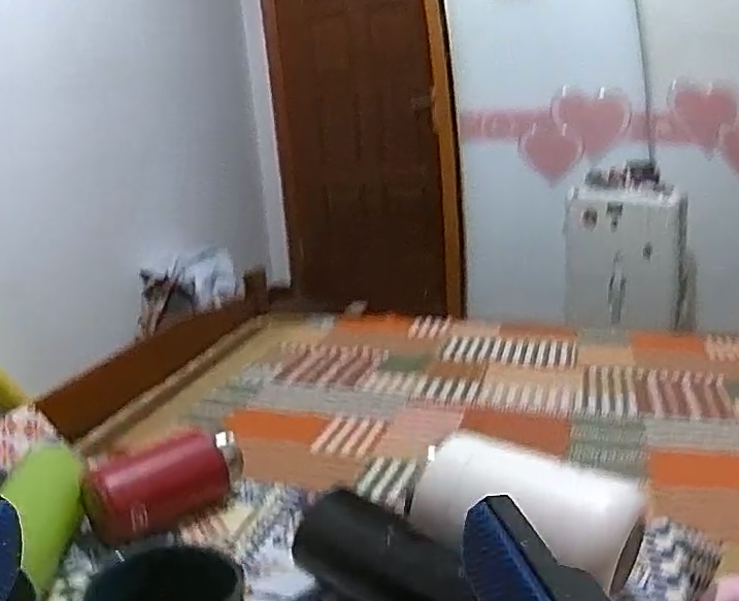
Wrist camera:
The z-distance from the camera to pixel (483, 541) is 4 inches.
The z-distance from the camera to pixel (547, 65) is 80 inches.
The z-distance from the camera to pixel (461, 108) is 86 inches.
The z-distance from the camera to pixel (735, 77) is 72 inches.
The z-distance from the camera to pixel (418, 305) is 119 inches.
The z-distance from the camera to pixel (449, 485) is 14 inches.
